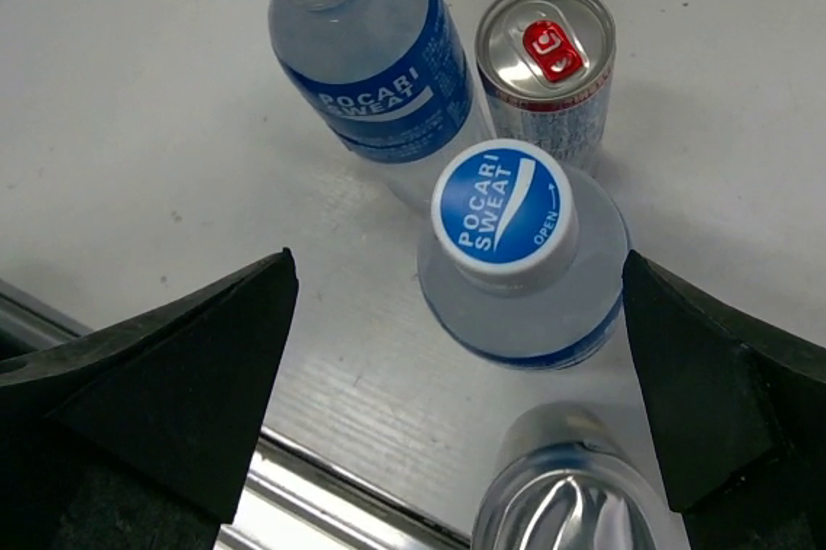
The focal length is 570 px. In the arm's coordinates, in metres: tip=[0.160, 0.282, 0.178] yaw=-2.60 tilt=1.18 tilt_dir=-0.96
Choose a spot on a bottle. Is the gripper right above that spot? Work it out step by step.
Bottle: at (366, 42)
Spot straight below the gripper: (456, 269)
Error right in the picture ≈ -0.029 m
Error up in the picture ≈ 0.070 m
Picture right, in the arm's axes = (cos(yaw), sin(yaw)) = (cos(-2.60), sin(-2.60)) = (-0.857, -0.516)
Picture up, in the arm's axes = (-sin(yaw), cos(yaw)) = (0.516, -0.857)
Move = error right * picture right + error up * picture up = -0.029 * (-0.857, -0.516) + 0.070 * (0.516, -0.857) = (0.061, -0.045) m
Goal = tip + move = (0.160, 0.282) + (0.061, -0.045) = (0.221, 0.237) m
Length of the move = sqrt(0.061^2 + (-0.045)^2) = 0.076 m
Lined up (within 0.02 m)? 0.076 >= 0.02, so no
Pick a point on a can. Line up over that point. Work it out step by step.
Can: at (546, 35)
Spot straight below the gripper: (456, 269)
Error right in the picture ≈ 0.023 m
Error up in the picture ≈ 0.092 m
Picture right, in the arm's axes = (cos(yaw), sin(yaw)) = (cos(-2.60), sin(-2.60)) = (-0.857, -0.516)
Picture up, in the arm's axes = (-sin(yaw), cos(yaw)) = (0.516, -0.857)
Move = error right * picture right + error up * picture up = 0.023 * (-0.857, -0.516) + 0.092 * (0.516, -0.857) = (0.028, -0.091) m
Goal = tip + move = (0.160, 0.282) + (0.028, -0.091) = (0.188, 0.191) m
Length of the move = sqrt(0.028^2 + (-0.091)^2) = 0.095 m
Lined up before moving (within 0.02 m)? 0.095 >= 0.02, so no
